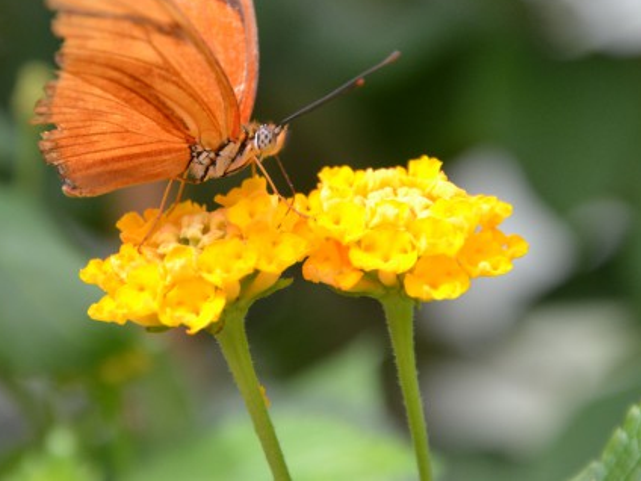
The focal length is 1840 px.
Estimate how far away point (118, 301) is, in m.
0.229
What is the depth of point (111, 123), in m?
0.244
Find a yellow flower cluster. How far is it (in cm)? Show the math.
Location: (198, 259)
Edge pixels: (89, 307), (301, 220)
Apparent size = √((301 - 89)² + (307 - 220)²) = 229 px
Real size ≈ 2.9 cm
Depth = focal length × real size / apparent size = 1840 × 2.9 / 229 = 23.3 cm
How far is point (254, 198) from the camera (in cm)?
24.3
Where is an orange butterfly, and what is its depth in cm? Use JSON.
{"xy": [156, 74], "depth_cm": 23.6}
